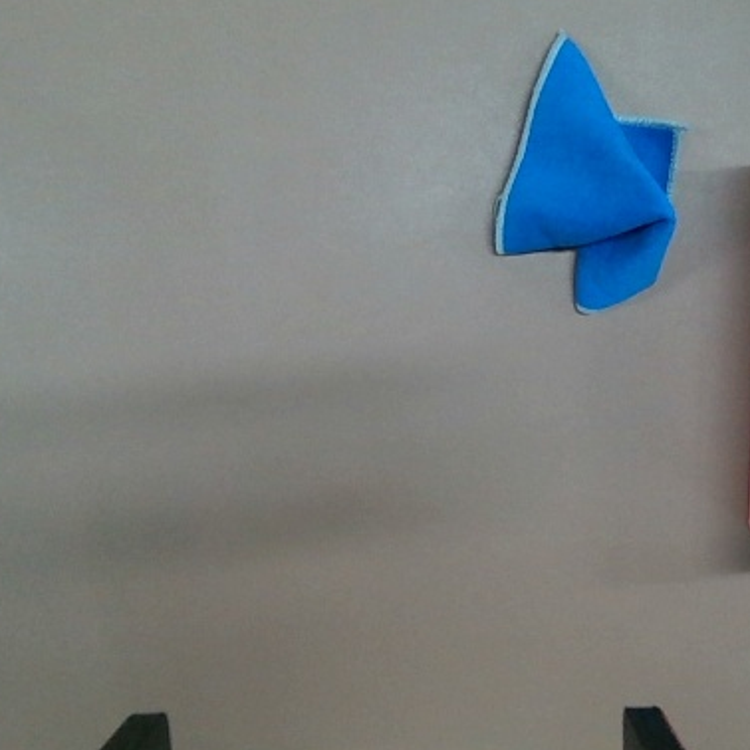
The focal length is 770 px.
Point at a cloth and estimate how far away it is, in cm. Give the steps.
Pixel: (590, 183)
Edge pixels: (516, 154), (674, 207)
Span in the image = sqrt((674 - 516)^2 + (207 - 154)^2) = 167 px
True span: about 12.3 cm
Depth = focal length * true span / span in the image = 770 * 12.3 / 167 = 56.7 cm
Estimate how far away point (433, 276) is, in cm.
59.9
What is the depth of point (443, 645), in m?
0.674
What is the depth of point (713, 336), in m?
0.616
